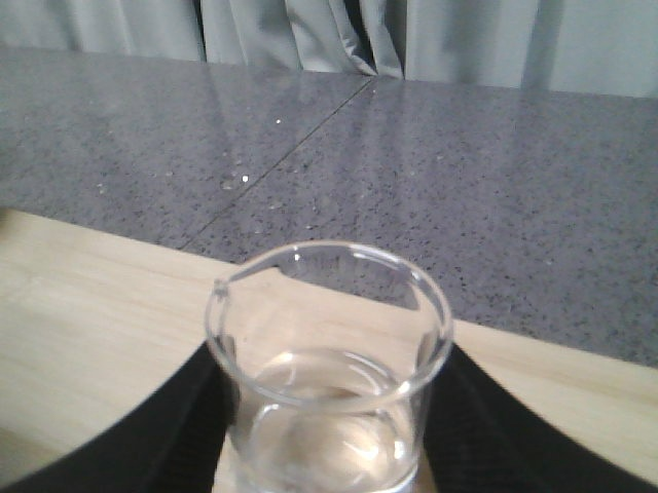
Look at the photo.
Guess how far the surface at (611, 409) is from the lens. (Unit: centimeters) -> Depth: 15.0 centimeters.
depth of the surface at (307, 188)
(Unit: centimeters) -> I'd estimate 30.9 centimeters.
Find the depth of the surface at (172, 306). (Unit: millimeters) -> Around 196 millimeters.
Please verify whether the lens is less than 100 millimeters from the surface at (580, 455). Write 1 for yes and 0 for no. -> 1
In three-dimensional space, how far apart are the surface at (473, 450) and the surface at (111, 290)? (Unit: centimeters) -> Just about 16.7 centimeters.
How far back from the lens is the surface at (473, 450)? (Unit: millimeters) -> The depth is 84 millimeters.
